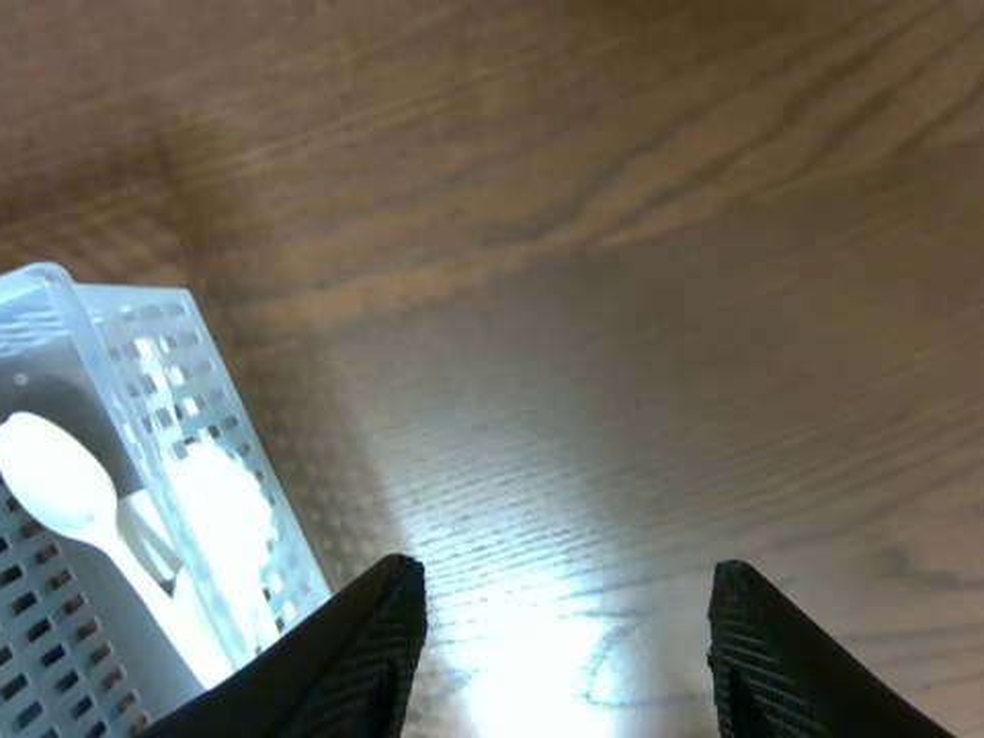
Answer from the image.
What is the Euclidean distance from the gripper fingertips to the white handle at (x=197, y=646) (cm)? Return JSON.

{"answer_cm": 30.2}

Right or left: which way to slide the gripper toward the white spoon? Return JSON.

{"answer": "left"}

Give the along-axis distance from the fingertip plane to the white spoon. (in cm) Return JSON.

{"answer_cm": 17.2}

